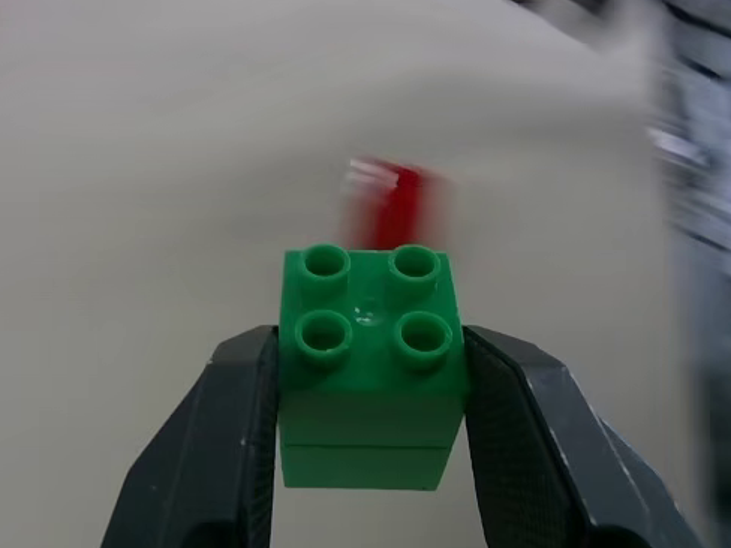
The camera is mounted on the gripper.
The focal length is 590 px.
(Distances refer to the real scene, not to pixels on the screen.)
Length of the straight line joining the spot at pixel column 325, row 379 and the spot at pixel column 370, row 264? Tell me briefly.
Looks like 2.4 centimeters.
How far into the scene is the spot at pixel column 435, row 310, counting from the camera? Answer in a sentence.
I'd say 10.1 centimeters.
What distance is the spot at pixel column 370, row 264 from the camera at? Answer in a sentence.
It's 10.6 centimeters away.
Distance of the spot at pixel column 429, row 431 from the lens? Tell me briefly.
Looks like 9.9 centimeters.
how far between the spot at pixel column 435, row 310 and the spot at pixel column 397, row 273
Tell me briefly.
About 0.9 centimeters.
